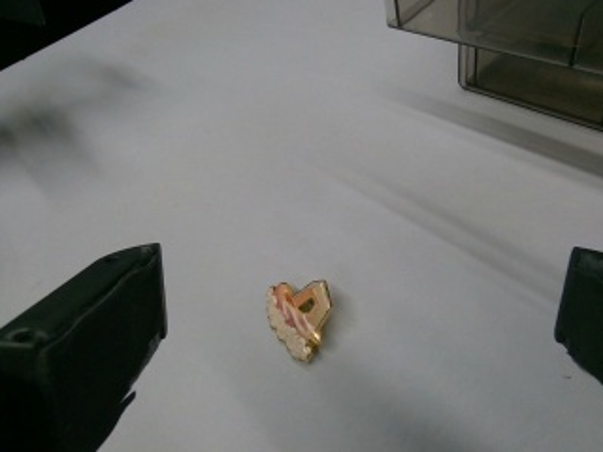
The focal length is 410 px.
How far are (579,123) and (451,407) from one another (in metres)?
0.16

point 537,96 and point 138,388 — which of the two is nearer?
point 138,388

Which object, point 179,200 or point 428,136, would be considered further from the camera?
point 179,200

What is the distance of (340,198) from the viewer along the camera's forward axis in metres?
0.22

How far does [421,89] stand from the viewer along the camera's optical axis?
0.26 meters

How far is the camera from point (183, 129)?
0.998ft

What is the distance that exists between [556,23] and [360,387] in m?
0.14

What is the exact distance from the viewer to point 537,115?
0.702 ft

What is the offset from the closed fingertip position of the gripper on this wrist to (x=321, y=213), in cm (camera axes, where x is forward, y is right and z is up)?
(10.4, -0.3, 1.5)

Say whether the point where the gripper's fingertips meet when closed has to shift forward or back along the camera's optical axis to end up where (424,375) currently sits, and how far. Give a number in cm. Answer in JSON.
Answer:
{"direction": "forward", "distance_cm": 4.0}

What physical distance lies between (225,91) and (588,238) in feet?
0.86

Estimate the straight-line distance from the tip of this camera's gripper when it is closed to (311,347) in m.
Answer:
0.07

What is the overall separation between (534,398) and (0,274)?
0.975 ft

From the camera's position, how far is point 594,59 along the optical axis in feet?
0.40

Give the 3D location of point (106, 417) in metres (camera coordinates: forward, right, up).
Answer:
(0.066, -0.031, -0.030)

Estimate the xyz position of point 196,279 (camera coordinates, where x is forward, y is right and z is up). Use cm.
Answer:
(21.3, -5.4, -2.8)

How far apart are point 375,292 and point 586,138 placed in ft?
0.43

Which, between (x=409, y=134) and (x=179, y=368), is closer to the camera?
(x=179, y=368)

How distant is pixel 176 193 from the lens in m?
0.26

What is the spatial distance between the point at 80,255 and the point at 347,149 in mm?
173

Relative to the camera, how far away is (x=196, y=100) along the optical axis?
1.066 ft

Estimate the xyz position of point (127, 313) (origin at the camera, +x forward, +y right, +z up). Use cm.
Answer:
(7.1, -3.0, -1.5)

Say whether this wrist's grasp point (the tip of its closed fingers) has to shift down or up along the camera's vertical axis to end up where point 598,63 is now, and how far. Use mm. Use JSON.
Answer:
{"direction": "up", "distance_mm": 58}

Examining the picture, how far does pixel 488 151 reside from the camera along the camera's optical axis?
0.683ft

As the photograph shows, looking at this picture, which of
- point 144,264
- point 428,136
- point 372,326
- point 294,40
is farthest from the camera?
point 294,40

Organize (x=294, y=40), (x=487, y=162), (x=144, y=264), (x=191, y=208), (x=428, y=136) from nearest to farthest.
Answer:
(x=144, y=264), (x=487, y=162), (x=428, y=136), (x=191, y=208), (x=294, y=40)

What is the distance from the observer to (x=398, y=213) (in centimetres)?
20.2
